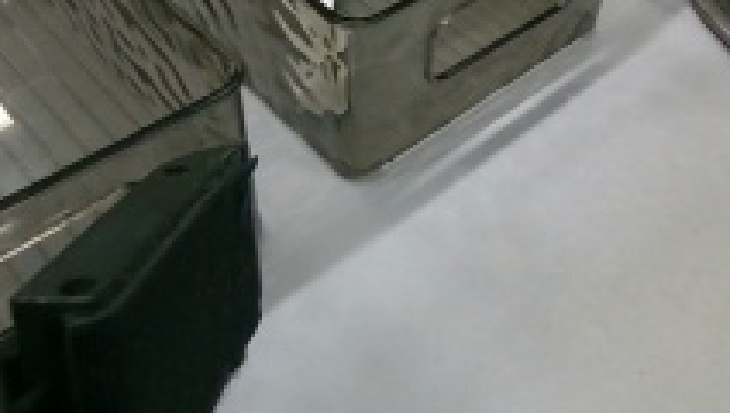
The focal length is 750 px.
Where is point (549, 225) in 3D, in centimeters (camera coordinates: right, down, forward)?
(6.8, 0.7, 27.1)

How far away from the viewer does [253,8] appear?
0.27 m

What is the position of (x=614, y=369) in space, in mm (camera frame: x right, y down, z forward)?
(80, 53, 237)

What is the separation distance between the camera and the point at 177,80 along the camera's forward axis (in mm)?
257

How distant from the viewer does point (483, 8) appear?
0.34m

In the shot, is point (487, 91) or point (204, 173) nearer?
point (204, 173)

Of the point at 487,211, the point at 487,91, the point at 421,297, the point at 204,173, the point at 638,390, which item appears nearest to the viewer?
the point at 204,173

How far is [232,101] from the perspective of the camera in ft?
0.69

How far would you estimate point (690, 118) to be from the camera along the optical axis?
0.30 m

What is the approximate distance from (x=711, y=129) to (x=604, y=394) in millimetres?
133

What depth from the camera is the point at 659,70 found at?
321 mm

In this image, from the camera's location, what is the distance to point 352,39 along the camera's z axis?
0.738 ft

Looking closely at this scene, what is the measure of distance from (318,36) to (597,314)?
13.0 centimetres

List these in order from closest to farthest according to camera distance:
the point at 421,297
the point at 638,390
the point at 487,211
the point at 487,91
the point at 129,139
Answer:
the point at 129,139, the point at 638,390, the point at 421,297, the point at 487,211, the point at 487,91

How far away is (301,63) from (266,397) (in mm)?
109

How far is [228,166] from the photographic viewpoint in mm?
92

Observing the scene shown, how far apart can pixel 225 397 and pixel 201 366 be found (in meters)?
0.16

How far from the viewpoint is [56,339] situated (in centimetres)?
6.8

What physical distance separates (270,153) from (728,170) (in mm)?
182

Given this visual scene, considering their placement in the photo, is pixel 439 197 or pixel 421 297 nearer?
pixel 421 297

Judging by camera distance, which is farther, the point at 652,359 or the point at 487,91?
the point at 487,91

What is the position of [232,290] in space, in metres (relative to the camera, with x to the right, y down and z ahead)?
(-0.015, 0.010, 0.092)
